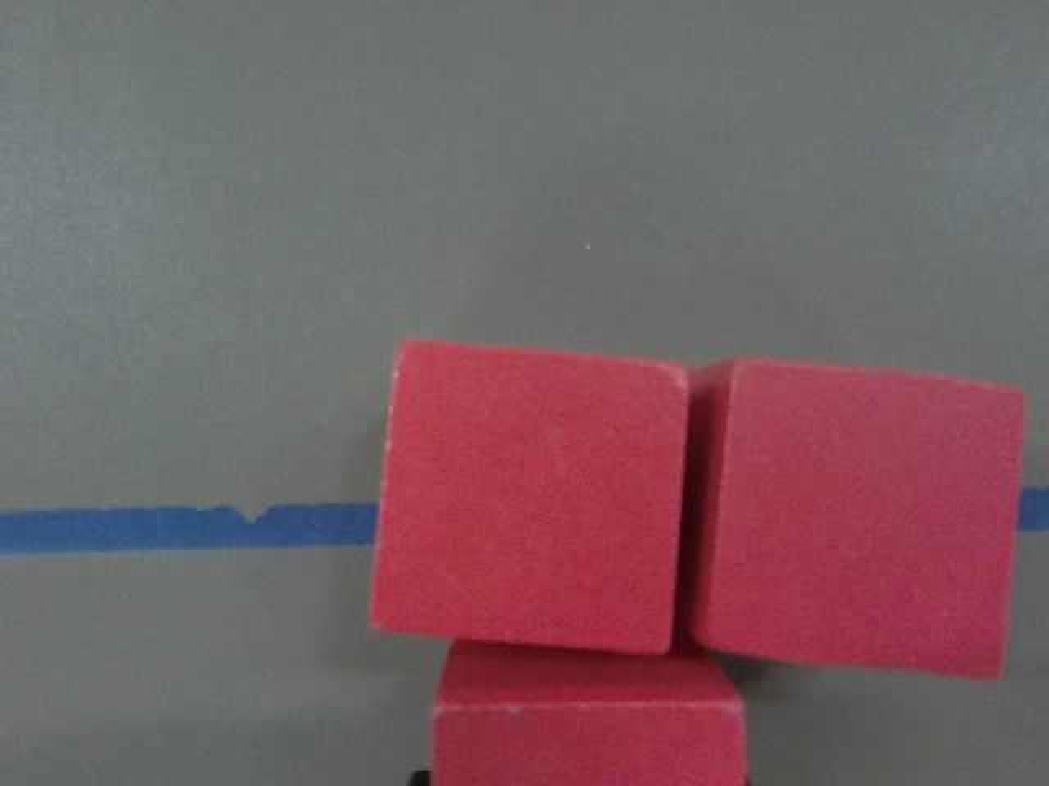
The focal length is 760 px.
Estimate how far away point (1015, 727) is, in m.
0.178
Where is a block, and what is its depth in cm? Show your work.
Pixel: (533, 475)
Edges: (383, 483), (678, 510)
Span in the image = √((678 - 383)² + (510 - 483)²) = 296 px
Physical span ≈ 5.0 cm
Distance = focal length · physical span / span in the image = 760 · 5.0 / 296 = 12.8 cm
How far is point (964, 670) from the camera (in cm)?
12.7
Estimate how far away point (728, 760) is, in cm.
11.8
